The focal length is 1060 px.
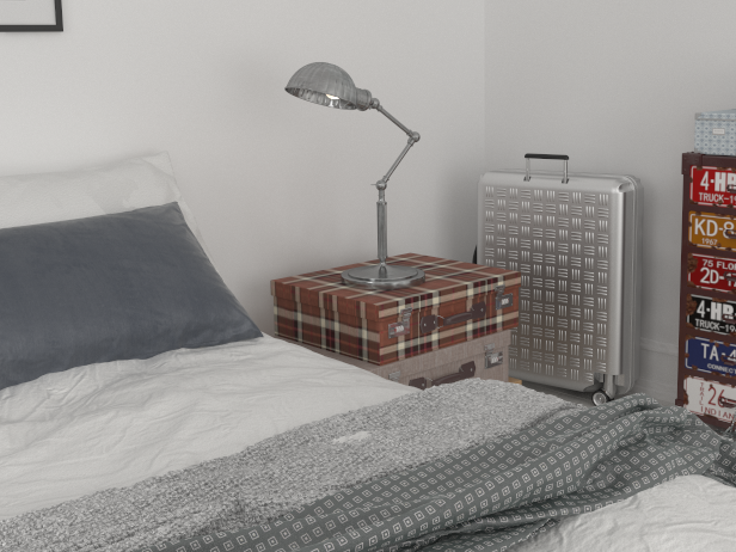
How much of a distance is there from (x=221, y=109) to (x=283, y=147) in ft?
0.97

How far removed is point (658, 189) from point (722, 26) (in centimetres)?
61

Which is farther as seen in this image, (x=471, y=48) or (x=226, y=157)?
(x=471, y=48)

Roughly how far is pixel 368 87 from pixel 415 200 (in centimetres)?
50

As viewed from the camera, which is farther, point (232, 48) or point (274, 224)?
point (274, 224)

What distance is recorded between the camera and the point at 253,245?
363 centimetres

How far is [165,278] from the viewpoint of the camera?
2.64 meters

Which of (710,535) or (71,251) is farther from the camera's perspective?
(71,251)

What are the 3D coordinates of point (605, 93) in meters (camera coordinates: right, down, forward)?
(0.87, -0.67, 3.91)

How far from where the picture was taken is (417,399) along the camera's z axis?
2174 mm

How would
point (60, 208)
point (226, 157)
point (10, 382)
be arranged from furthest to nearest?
point (226, 157)
point (60, 208)
point (10, 382)

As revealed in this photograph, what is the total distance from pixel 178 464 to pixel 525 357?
226 centimetres

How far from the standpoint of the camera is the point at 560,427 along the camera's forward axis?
1.94 m

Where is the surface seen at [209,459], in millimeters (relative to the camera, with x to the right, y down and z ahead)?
(-293, 338, 1968)

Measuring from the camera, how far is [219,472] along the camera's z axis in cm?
183

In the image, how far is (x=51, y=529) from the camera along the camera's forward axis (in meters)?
1.61

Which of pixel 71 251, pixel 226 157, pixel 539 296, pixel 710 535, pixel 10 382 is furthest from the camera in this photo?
pixel 539 296

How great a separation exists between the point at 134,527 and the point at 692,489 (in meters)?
0.92

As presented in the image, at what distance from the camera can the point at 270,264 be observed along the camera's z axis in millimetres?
3691

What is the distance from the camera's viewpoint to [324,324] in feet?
10.8

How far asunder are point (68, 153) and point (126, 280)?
713 mm

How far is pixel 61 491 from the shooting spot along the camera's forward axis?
1.92 m

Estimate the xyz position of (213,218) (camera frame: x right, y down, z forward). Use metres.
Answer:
(-0.51, -0.19, 3.50)
